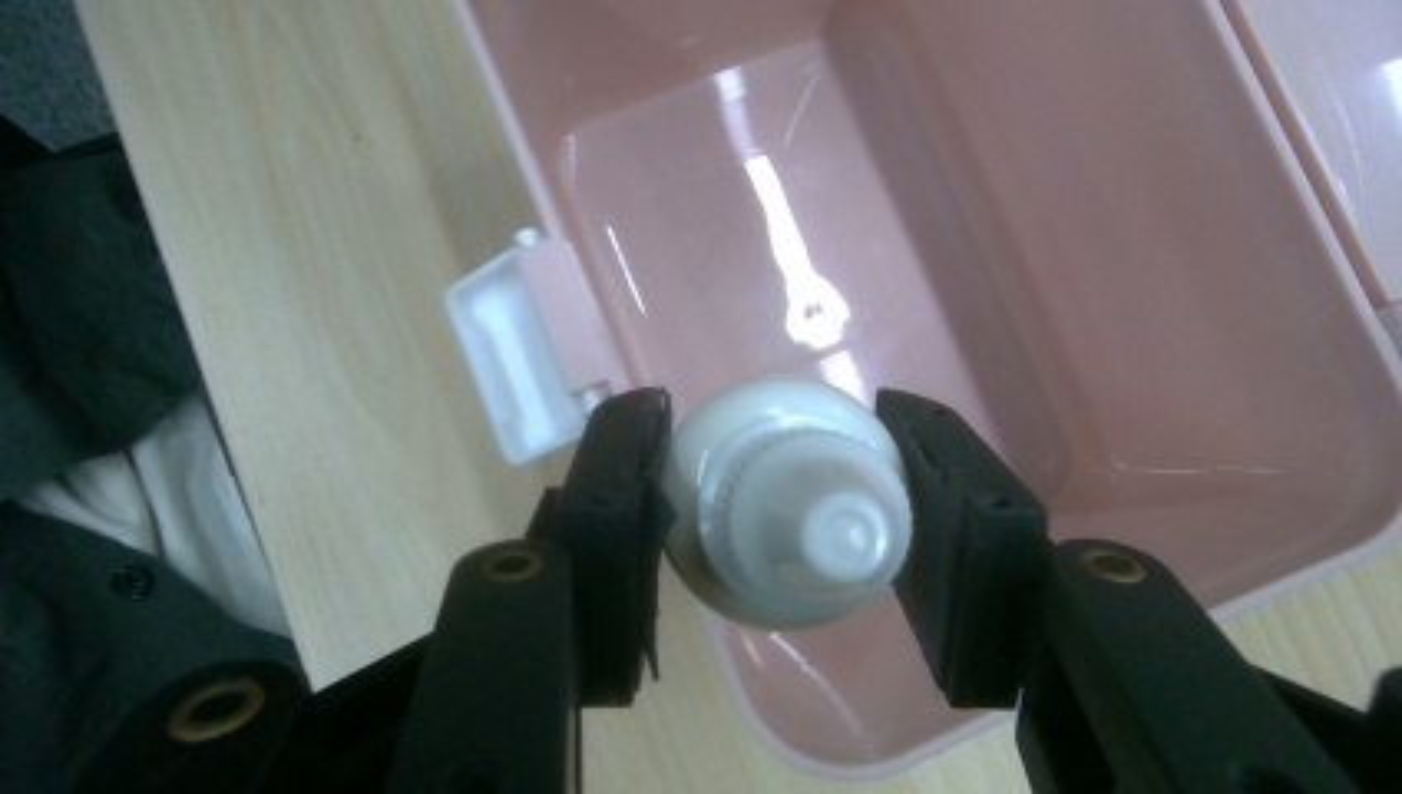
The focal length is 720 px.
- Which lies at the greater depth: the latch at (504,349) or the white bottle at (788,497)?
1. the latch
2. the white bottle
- 1. the latch
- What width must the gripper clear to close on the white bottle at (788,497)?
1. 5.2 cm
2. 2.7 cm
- 2. 2.7 cm
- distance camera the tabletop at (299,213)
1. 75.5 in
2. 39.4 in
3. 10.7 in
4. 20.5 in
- 3. 10.7 in
